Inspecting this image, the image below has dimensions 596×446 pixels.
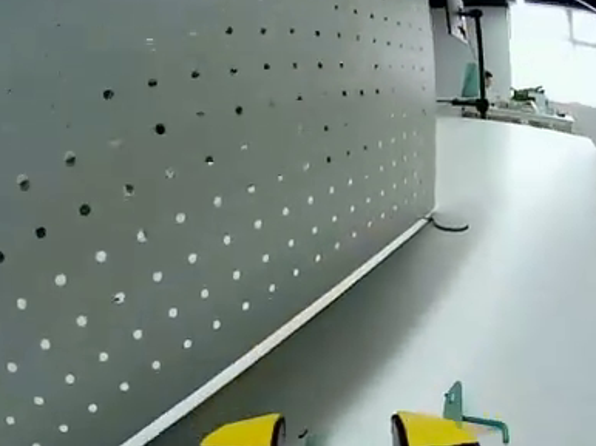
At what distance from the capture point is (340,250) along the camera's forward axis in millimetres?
291

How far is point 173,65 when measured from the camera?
15.3 cm

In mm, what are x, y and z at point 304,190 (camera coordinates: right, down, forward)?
(5, -24, 244)

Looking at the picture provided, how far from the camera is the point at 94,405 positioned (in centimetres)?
14.4

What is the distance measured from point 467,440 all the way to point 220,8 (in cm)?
23.3

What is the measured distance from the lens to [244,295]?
0.723ft

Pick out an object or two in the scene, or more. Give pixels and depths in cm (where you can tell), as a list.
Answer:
- white table (564, 295): 23.4 cm
- white pegboard (147, 172): 15.7 cm
- cable (451, 229)

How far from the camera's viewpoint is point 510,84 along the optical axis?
412.6 cm

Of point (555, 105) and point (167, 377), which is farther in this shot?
point (555, 105)

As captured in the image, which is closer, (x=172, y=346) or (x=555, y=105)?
(x=172, y=346)

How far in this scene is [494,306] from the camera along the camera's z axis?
246mm

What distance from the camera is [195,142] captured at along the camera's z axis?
174 millimetres

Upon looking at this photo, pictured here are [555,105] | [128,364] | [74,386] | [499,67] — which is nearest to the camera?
[74,386]

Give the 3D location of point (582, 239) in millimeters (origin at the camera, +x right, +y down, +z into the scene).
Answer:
(382, 10, 318)

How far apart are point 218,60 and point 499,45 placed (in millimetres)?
5808

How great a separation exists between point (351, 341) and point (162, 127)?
0.201m

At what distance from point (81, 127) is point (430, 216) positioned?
41.7cm

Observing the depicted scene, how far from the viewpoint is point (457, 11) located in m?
1.562
